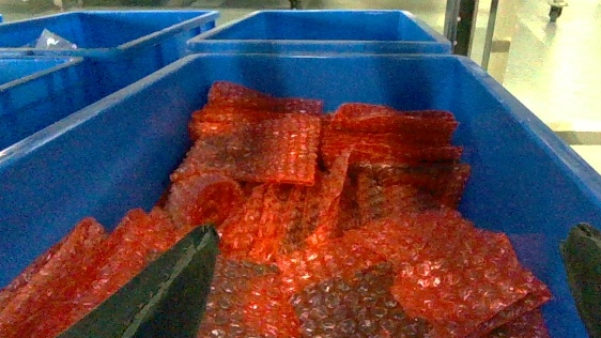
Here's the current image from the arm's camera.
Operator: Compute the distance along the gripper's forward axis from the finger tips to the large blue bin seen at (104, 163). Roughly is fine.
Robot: Approx. 0.20 m
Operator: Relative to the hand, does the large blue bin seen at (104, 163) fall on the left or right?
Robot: Left
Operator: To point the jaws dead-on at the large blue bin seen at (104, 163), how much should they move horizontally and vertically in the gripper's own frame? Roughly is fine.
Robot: 0.20 m to the left / 0.11 m down
